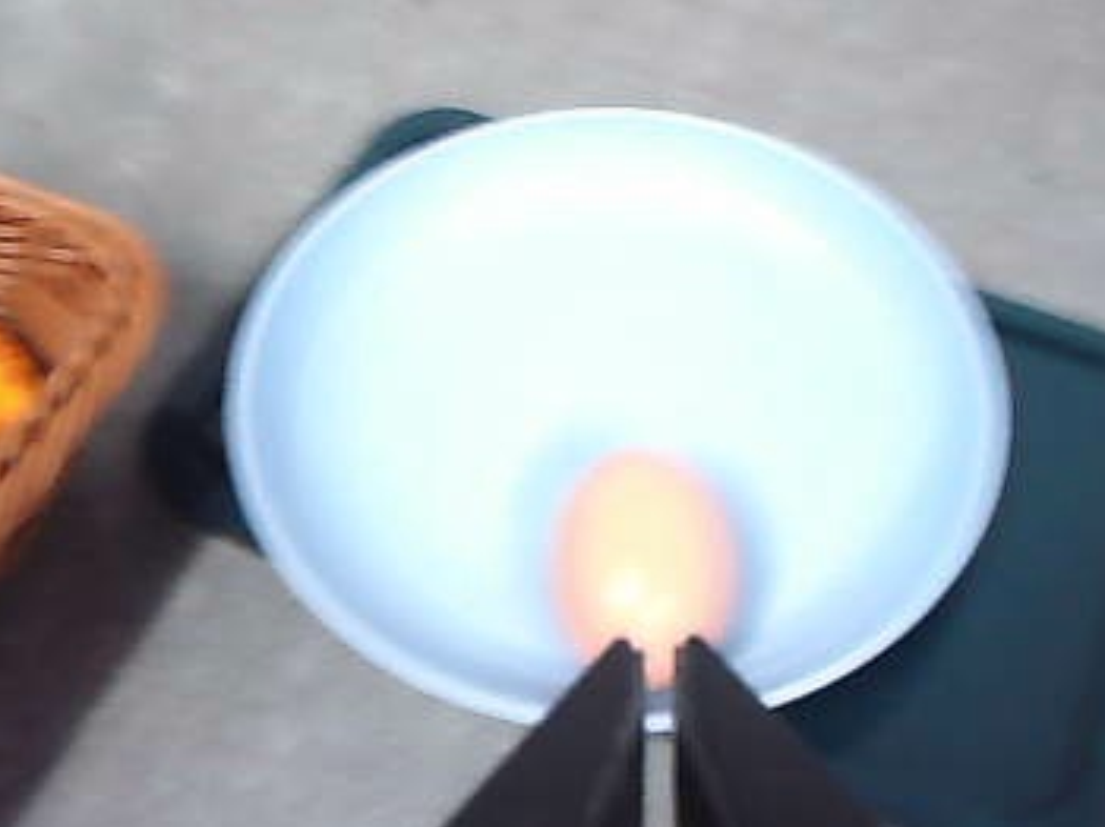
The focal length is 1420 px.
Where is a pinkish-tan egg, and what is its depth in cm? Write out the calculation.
Pixel: (642, 538)
Opposite edges: (557, 560), (736, 578)
Span in the image = sqrt((736 - 557)^2 + (578 - 560)^2) = 180 px
Physical span: about 4.4 cm
Depth = focal length * physical span / span in the image = 1420 * 4.4 / 180 = 34.7 cm
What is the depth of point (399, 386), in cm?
39.4
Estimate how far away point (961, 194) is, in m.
0.461
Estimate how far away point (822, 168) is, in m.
0.420
